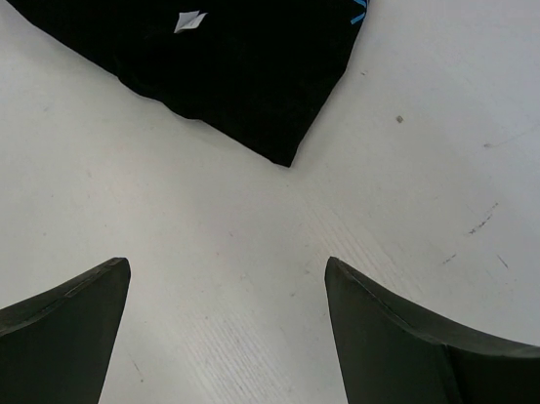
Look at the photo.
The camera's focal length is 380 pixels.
Operator: fingers to the t-shirt at (222,55) how far
Use cm.
Robot: 28.2 centimetres in a straight line.
